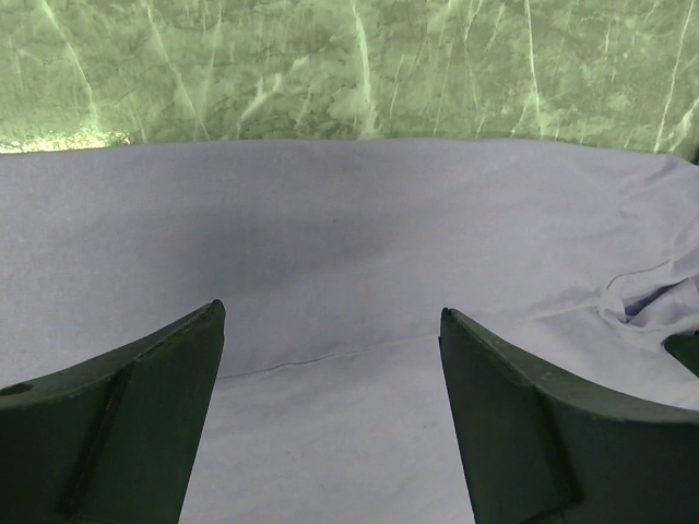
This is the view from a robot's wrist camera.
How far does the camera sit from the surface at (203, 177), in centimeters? 18.9 cm
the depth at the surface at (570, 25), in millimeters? 254 mm
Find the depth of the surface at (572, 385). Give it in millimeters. 81 mm
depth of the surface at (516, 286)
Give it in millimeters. 275 mm
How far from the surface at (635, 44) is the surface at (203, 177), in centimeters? 28.9 cm
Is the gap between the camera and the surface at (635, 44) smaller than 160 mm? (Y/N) N
